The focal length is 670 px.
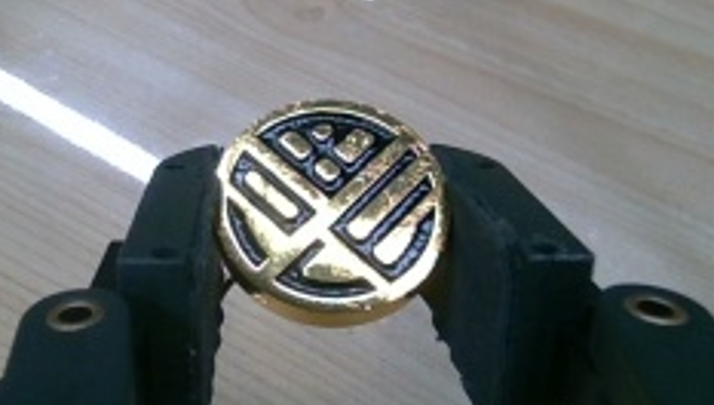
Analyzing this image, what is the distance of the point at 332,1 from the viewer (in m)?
0.22

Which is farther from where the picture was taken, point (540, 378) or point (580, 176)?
point (580, 176)

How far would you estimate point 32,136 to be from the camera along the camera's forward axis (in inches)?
7.49

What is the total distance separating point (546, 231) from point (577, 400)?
0.02 meters

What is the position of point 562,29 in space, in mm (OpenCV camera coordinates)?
(64, -55, 216)

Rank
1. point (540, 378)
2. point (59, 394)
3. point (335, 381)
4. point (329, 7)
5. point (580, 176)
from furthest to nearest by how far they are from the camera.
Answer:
1. point (329, 7)
2. point (580, 176)
3. point (335, 381)
4. point (540, 378)
5. point (59, 394)

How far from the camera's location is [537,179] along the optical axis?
0.633 feet

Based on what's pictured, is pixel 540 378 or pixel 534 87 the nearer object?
pixel 540 378

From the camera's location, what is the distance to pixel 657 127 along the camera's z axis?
202 mm

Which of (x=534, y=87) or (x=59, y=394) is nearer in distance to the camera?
(x=59, y=394)

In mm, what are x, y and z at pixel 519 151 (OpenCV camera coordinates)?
(45, -15, 196)

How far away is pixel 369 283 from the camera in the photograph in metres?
0.09

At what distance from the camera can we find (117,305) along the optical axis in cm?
6.9

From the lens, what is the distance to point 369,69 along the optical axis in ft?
0.68

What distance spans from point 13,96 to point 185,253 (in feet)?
0.51

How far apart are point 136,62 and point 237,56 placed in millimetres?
33

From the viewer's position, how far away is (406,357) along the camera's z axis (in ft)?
0.56

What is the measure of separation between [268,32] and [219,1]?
0.02 metres

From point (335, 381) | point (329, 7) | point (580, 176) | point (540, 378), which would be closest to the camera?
point (540, 378)

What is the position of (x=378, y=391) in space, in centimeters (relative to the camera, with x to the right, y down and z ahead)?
(0.4, 4.5, 16.6)

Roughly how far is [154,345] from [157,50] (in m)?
0.15

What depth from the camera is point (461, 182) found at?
0.305 feet
